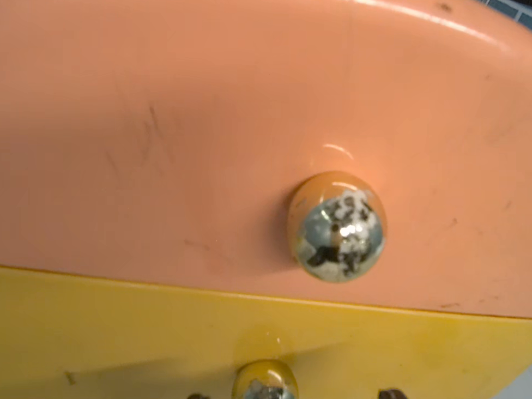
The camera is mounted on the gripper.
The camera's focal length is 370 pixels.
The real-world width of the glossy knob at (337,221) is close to 2.0cm.
